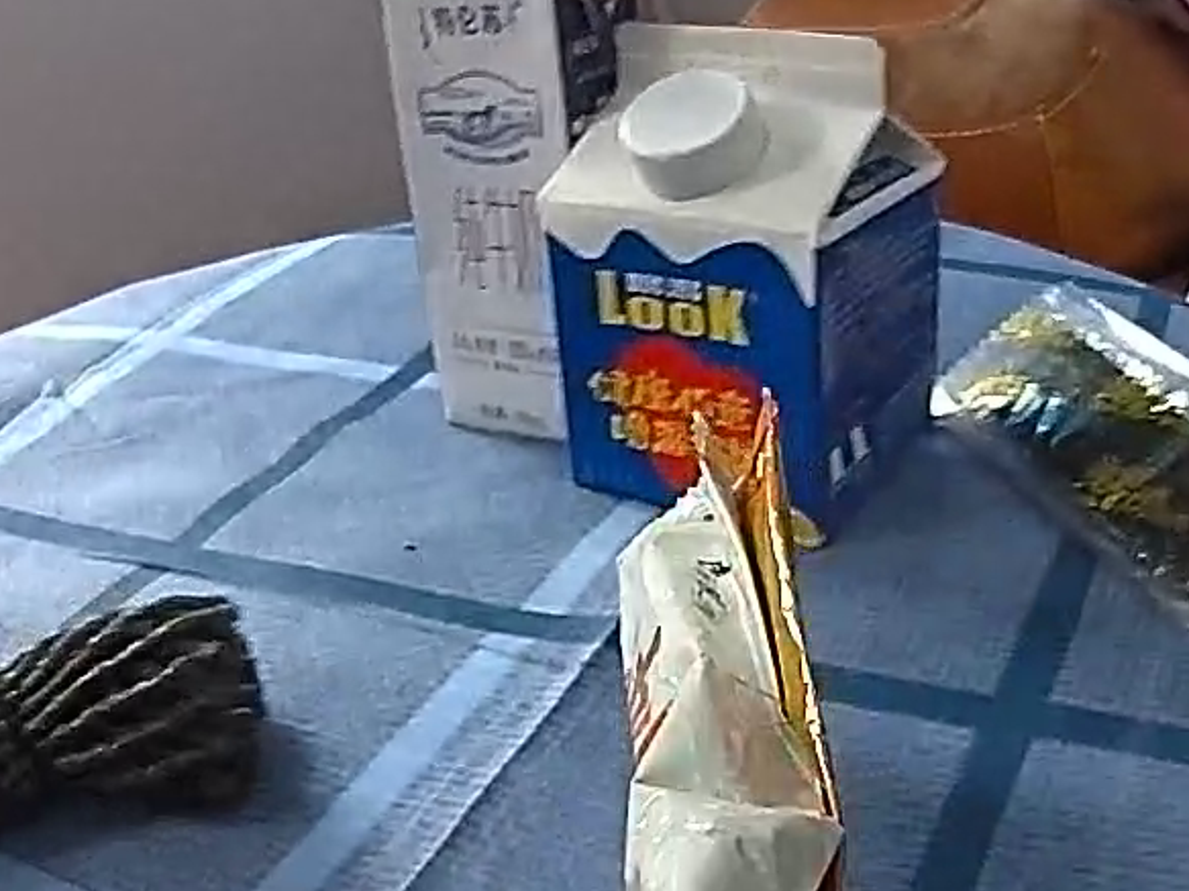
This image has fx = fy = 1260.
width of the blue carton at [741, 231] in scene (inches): 3.6
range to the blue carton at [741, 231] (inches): 10.1
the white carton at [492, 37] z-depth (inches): 10.8
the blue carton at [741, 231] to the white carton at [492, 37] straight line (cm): 8.5
